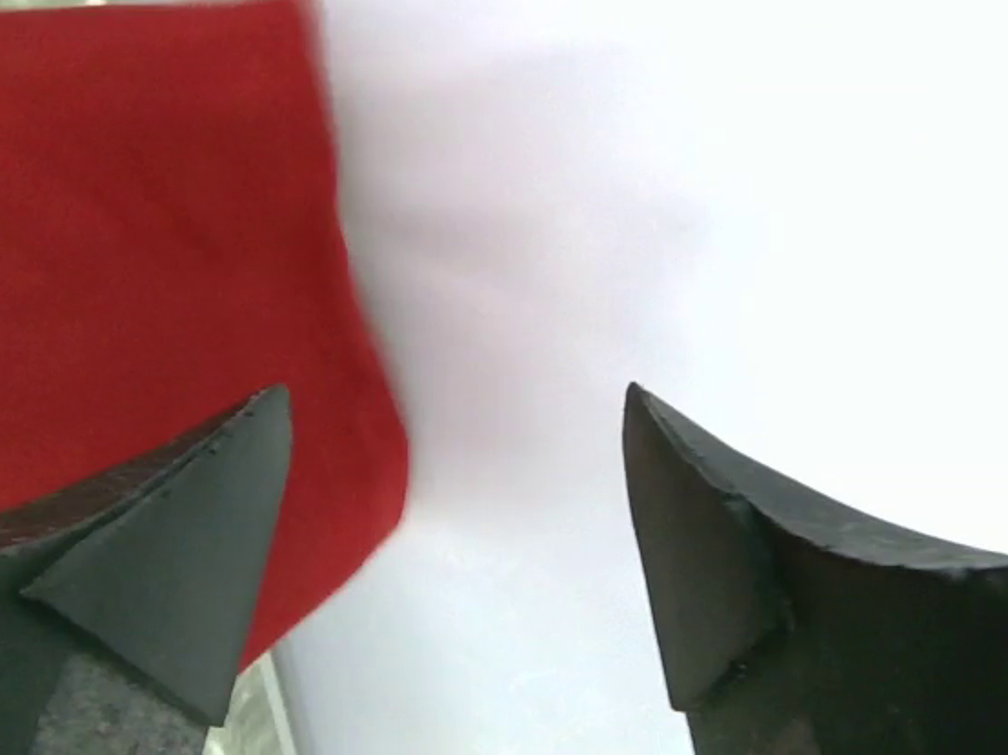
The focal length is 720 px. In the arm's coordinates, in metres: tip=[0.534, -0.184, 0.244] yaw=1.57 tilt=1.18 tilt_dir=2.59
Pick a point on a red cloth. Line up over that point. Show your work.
Red cloth: at (113, 253)
Where the gripper would land: (126, 377)
Offset right in the image ≈ -0.004 m
Offset up in the image ≈ 0.041 m
Image right, in the arm's axes = (cos(yaw), sin(yaw)) = (cos(1.57), sin(1.57)) = (0.001, 1.000)
Image up, in the arm's axes = (-sin(yaw), cos(yaw)) = (-1.000, 0.001)
Move = offset right × image right + offset up × image up = -0.004 × (0.001, 1.000) + 0.041 × (-1.000, 0.001) = (-0.041, -0.004) m
Target = tip + move = (0.534, -0.184) + (-0.041, -0.004) = (0.493, -0.188) m
Distance to move = √((-0.041)² + (-0.004)²) = 0.041 m
Lined up before the move (within 0.02 m)? 0.041 ≥ 0.02, so no
